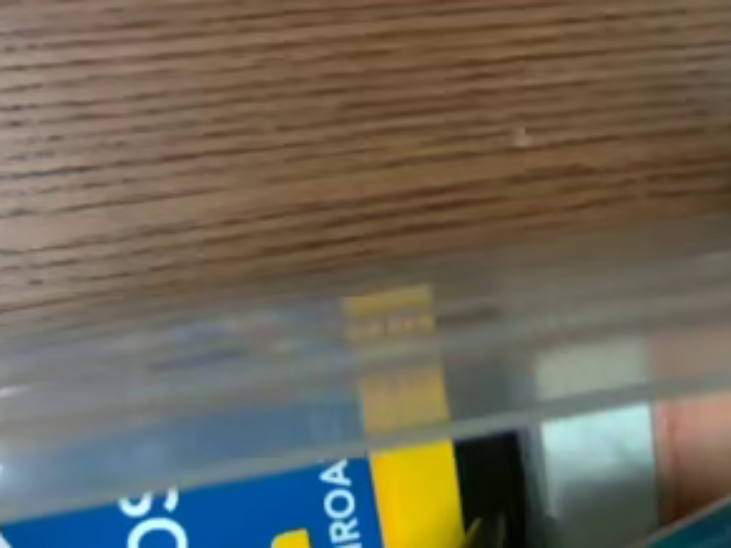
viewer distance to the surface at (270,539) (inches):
4.7
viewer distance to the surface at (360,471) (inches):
4.6
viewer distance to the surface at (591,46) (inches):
5.5
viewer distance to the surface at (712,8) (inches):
5.5
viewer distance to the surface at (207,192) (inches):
5.7
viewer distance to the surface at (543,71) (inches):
5.6
